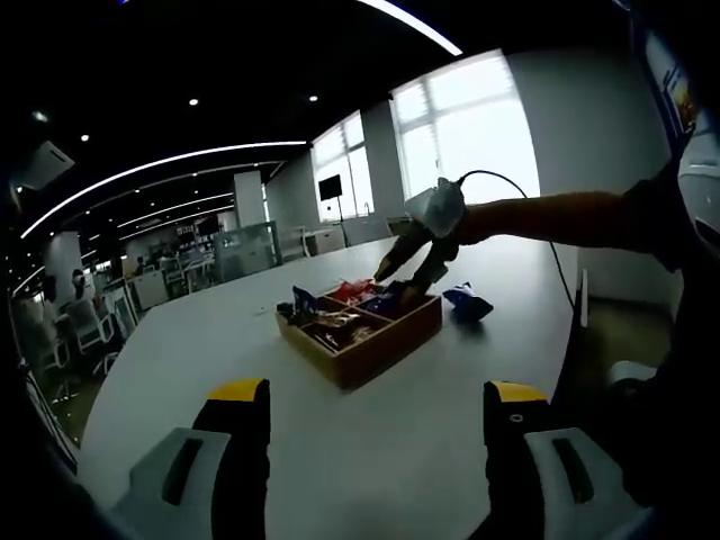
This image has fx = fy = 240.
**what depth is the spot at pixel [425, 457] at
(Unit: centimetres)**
about 14.9 cm

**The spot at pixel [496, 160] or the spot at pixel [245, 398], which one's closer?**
the spot at pixel [245, 398]

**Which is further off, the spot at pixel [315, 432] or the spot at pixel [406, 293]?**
the spot at pixel [406, 293]

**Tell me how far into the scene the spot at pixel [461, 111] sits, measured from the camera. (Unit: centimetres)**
about 203.7 cm

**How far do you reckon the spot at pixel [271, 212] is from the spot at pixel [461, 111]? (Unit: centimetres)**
about 588.3 cm

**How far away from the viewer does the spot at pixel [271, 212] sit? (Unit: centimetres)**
about 635.2 cm

